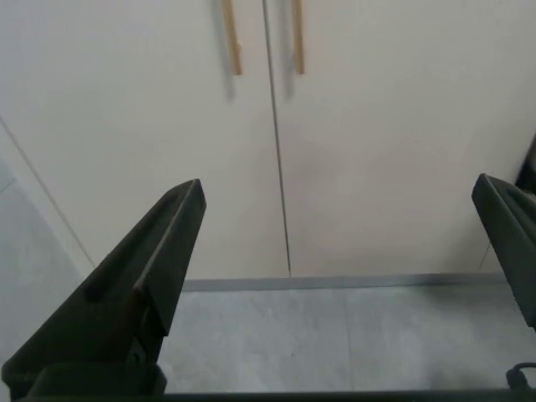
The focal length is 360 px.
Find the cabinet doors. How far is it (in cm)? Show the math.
Location: (403, 145)
Edge pixels: (279, 138), (532, 138)
Size in the image = 532 − 279 = 253 px
True size ≈ 39.0 cm
Distance = focal length × true size ÷ size in the image = 360 × 39.0 ÷ 253 = 55.5 cm
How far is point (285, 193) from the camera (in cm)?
61.4
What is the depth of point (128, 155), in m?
0.558
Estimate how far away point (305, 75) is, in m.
0.481
